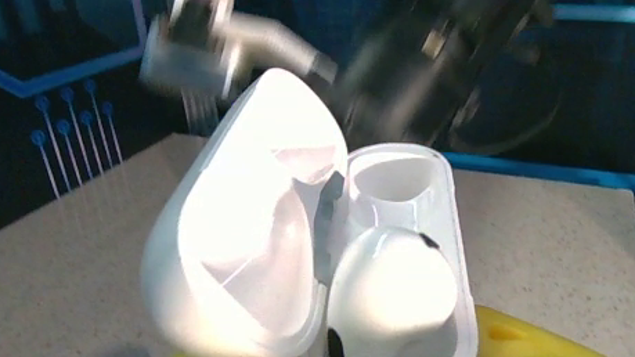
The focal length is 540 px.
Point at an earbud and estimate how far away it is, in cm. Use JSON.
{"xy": [393, 287], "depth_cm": 6.2}
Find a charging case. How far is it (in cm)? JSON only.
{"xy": [249, 238], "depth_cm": 6.3}
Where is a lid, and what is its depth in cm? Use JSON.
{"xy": [237, 262], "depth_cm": 5.9}
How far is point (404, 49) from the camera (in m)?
0.22
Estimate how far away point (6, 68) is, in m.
0.62
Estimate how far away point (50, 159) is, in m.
0.68
